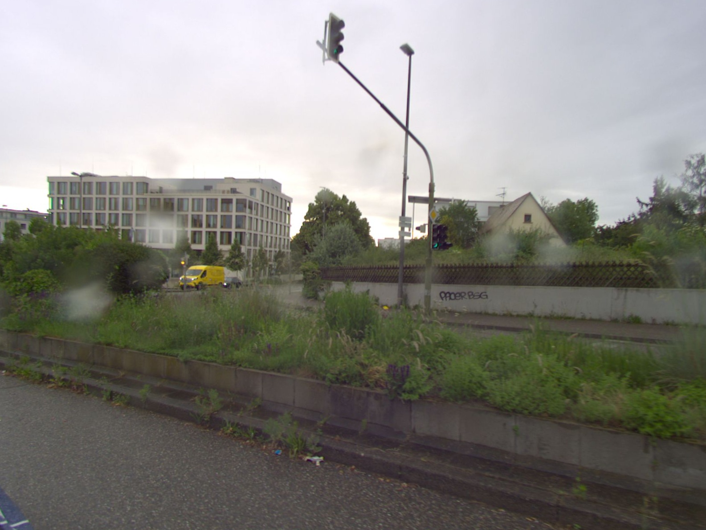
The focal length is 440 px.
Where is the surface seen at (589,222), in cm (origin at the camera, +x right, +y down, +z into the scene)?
(3662, -640, 7040)

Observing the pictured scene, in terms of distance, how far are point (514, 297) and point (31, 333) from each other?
43.1 ft

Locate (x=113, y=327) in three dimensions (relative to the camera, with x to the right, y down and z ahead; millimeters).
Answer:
(-3771, 959, 6869)

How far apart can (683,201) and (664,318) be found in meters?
56.3

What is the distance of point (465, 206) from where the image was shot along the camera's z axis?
70118 mm

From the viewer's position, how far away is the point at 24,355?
703 centimetres

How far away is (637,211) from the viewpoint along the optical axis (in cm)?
5885

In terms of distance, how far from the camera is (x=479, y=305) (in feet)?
51.6

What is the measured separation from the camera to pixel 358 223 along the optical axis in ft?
176

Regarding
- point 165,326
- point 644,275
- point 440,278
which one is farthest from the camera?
point 440,278

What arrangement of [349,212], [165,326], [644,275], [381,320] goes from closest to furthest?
1. [381,320]
2. [165,326]
3. [644,275]
4. [349,212]

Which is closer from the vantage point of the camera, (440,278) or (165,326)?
(165,326)

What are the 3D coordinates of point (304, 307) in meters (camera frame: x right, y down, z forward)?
(-0.79, 0.68, 7.28)

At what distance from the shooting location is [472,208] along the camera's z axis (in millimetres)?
76204

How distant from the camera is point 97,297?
388 inches

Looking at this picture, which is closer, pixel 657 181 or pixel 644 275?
pixel 644 275

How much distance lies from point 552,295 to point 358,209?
37391 millimetres

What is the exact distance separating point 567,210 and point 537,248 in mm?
56191

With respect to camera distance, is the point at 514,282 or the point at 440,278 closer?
the point at 514,282

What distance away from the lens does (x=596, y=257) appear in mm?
15382

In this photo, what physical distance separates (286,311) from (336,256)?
20.2 meters

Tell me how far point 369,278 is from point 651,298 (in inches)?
410

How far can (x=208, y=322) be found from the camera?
5912 mm
